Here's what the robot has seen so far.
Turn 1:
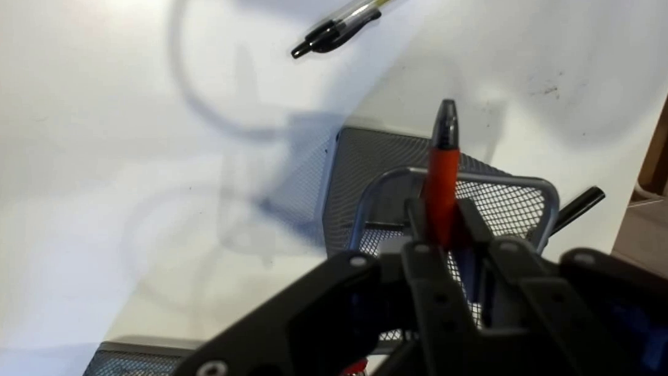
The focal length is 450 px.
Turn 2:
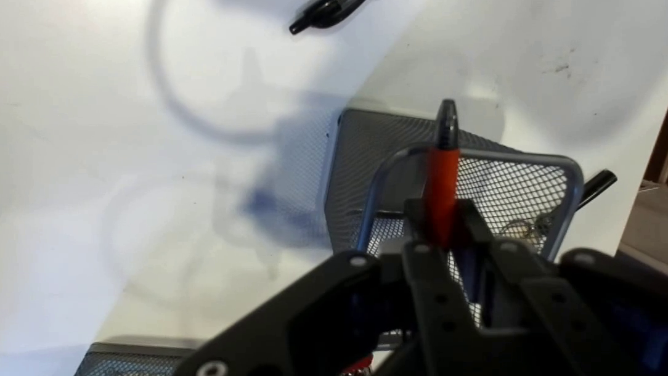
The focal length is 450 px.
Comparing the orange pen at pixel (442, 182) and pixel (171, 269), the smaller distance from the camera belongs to the orange pen at pixel (442, 182).
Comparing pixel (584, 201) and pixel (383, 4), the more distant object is pixel (584, 201).
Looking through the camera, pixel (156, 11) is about 224 mm away.
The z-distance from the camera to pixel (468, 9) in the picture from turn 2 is 255 mm.
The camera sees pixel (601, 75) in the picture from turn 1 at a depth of 301 mm.
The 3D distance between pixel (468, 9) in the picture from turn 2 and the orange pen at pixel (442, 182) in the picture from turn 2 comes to 151 mm.
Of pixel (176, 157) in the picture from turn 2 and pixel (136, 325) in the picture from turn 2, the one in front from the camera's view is pixel (176, 157) in the picture from turn 2.
